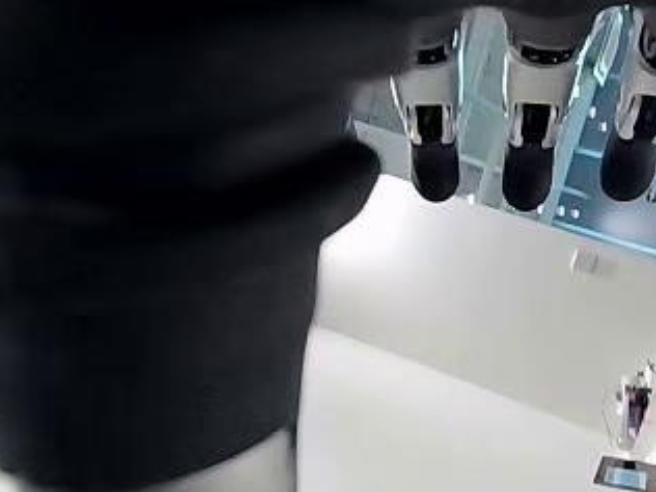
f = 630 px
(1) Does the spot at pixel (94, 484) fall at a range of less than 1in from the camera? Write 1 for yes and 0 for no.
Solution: 0
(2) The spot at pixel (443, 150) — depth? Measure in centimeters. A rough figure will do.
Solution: 18cm
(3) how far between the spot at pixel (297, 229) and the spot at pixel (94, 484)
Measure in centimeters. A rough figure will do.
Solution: 3cm
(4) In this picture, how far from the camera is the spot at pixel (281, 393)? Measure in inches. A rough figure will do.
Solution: 3in
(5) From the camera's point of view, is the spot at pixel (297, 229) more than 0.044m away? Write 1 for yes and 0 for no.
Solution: 1
